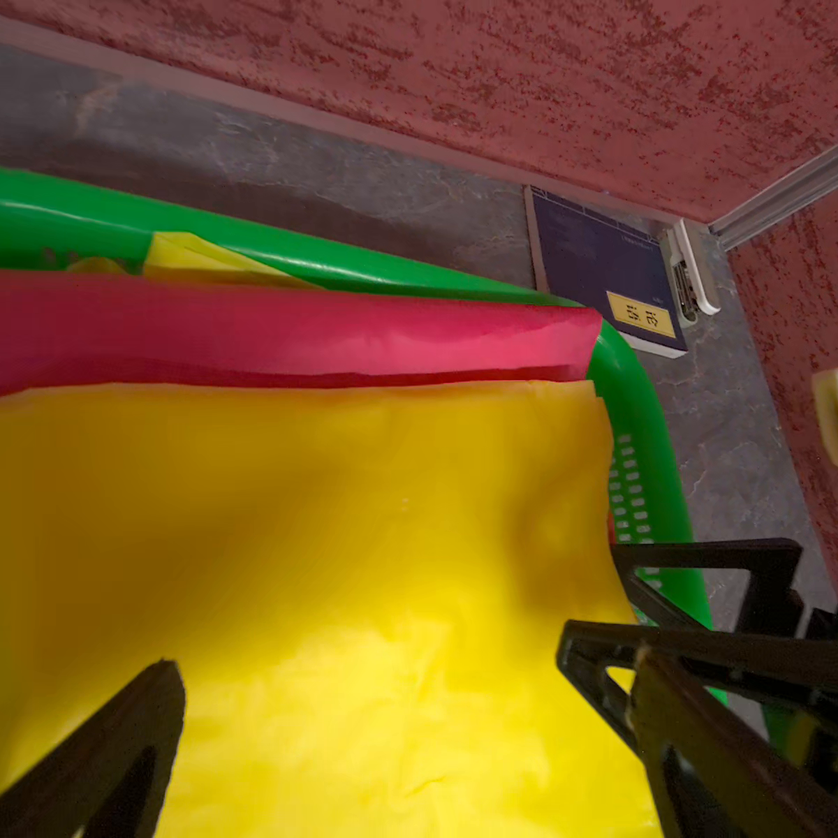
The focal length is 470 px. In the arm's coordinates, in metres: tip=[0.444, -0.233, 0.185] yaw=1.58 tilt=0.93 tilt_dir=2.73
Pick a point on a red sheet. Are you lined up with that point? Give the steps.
Red sheet: pixel (19, 329)
Going straight down, the gripper lands at: (325, 655)
Offset right in the picture ≈ -0.091 m
Offset up in the picture ≈ 0.081 m
Picture right, in the arm's axes = (cos(yaw), sin(yaw)) = (cos(1.58), sin(1.58)) = (-0.009, 1.000)
Picture up, in the arm's axes = (-sin(yaw), cos(yaw)) = (-1.000, -0.009)
Move = offset right × picture right + offset up × picture up = -0.091 × (-0.009, 1.000) + 0.081 × (-1.000, -0.009) = (-0.080, -0.092) m
Target = tip + move = (0.444, -0.233) + (-0.080, -0.092) = (0.364, -0.325) m
Distance to move = √((-0.080)² + (-0.092)²) = 0.122 m
Lined up (within 0.02 m)? 0.122 ≥ 0.02, so no
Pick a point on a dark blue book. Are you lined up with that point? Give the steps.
Dark blue book: pixel (597, 260)
Going straight down, the gripper lands at: (325, 655)
Offset right in the picture ≈ 0.288 m
Offset up in the picture ≈ 0.297 m
Picture right, in the arm's axes = (cos(yaw), sin(yaw)) = (cos(1.58), sin(1.58)) = (-0.009, 1.000)
Picture up, in the arm's axes = (-sin(yaw), cos(yaw)) = (-1.000, -0.009)
Move = offset right × picture right + offset up × picture up = 0.288 × (-0.009, 1.000) + 0.297 × (-1.000, -0.009) = (-0.300, 0.285) m
Target = tip + move = (0.444, -0.233) + (-0.300, 0.285) = (0.144, 0.052) m
Distance to move = √((-0.300)² + 0.285²) = 0.414 m
Lined up (within 0.02 m)? 0.414 ≥ 0.02, so no
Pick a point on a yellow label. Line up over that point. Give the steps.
Yellow label: pixel (634, 312)
Going straight down, the gripper lands at: (325, 655)
Offset right in the picture ≈ 0.328 m
Offset up in the picture ≈ 0.254 m
Picture right, in the arm's axes = (cos(yaw), sin(yaw)) = (cos(1.58), sin(1.58)) = (-0.009, 1.000)
Picture up, in the arm's axes = (-sin(yaw), cos(yaw)) = (-1.000, -0.009)
Move = offset right × picture right + offset up × picture up = 0.328 × (-0.009, 1.000) + 0.254 × (-1.000, -0.009) = (-0.257, 0.326) m
Target = tip + move = (0.444, -0.233) + (-0.257, 0.326) = (0.187, 0.093) m
Distance to move = √((-0.257)² + 0.326²) = 0.415 m
Lined up already (within 0.02 m)? 0.415 ≥ 0.02, so no
